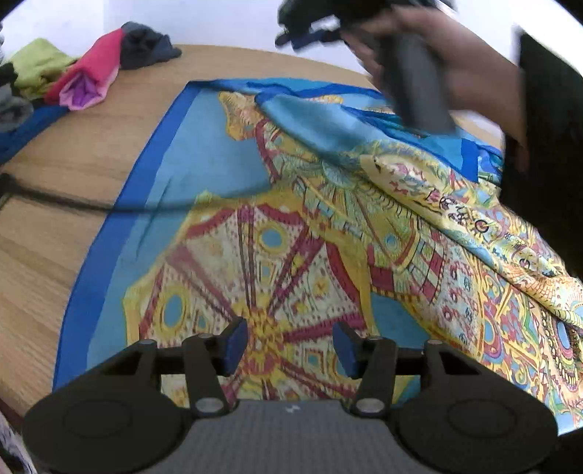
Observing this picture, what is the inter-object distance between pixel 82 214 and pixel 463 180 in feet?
1.615

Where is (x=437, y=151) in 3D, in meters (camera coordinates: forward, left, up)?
(0.404, -0.248, 0.149)

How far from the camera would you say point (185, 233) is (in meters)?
0.220

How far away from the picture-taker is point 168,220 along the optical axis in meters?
0.225

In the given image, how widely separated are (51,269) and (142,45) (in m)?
0.525

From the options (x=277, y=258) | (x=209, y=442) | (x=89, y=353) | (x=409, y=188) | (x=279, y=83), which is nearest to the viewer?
(x=209, y=442)

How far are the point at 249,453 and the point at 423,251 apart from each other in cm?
26.7

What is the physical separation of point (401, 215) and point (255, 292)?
0.611 ft

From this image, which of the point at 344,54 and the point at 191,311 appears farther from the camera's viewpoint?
the point at 344,54

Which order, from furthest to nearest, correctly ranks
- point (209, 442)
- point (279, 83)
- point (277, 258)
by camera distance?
point (279, 83)
point (277, 258)
point (209, 442)

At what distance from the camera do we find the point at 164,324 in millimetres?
170

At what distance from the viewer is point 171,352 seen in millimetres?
83

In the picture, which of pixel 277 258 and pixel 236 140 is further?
pixel 236 140

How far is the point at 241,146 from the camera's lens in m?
0.309

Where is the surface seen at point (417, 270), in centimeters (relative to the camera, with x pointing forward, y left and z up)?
(24.5, -12.2, -3.1)

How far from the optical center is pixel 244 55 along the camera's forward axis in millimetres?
576

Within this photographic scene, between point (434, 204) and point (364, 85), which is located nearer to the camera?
point (434, 204)

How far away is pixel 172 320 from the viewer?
0.570 feet

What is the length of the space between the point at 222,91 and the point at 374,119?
10.12 inches

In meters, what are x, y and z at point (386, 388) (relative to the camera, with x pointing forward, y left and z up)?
(0.062, -0.026, -0.040)

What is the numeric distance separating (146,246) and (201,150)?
139 millimetres

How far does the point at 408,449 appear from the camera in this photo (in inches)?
1.55

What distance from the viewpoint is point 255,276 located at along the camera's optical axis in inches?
8.22
